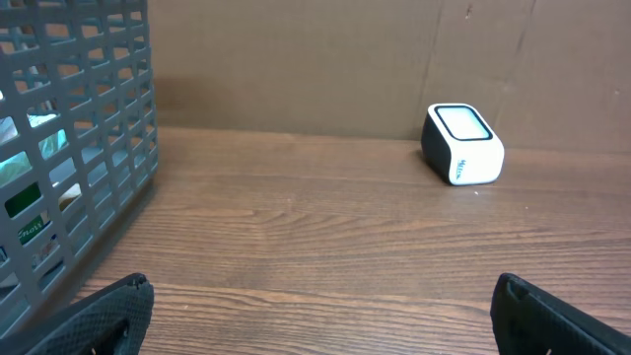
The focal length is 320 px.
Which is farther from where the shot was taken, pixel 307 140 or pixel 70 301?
pixel 307 140

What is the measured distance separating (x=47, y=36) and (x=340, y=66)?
0.435m

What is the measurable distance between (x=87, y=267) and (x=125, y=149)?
4.68 inches

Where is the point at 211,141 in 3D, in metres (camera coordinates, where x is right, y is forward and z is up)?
(-0.190, 0.577, 0.067)

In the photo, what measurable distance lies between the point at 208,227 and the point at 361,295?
0.191 metres

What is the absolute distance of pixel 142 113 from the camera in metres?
0.350

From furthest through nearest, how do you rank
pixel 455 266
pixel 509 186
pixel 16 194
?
1. pixel 509 186
2. pixel 455 266
3. pixel 16 194

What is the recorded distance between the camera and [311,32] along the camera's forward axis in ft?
1.791

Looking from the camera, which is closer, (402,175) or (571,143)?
(402,175)

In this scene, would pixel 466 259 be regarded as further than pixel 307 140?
No

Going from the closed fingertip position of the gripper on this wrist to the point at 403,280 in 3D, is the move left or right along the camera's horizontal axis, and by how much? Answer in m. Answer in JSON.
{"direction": "right", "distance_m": 0.088}

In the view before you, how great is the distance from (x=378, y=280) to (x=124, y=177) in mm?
277

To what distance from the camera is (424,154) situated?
1.786 feet

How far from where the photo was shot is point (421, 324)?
0.277m

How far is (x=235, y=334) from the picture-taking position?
0.260 metres

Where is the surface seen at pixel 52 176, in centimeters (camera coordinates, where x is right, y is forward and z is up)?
(-19.7, 23.6, 0.2)

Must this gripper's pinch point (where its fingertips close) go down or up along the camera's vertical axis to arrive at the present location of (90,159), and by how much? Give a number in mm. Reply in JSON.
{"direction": "up", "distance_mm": 50}

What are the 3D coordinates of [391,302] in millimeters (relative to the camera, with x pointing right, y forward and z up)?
(69, 295, -114)

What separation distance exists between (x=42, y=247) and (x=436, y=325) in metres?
0.312

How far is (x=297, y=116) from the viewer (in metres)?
0.621

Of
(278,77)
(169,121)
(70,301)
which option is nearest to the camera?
(70,301)

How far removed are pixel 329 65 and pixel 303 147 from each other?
0.153m

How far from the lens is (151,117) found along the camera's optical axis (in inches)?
14.78

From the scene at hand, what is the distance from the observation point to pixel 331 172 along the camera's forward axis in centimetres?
50.0

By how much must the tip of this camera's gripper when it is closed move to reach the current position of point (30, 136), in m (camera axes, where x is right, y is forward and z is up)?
(-0.184, 0.109, 0.061)

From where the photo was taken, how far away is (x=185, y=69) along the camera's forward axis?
588 millimetres

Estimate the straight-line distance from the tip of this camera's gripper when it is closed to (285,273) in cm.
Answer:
23.5
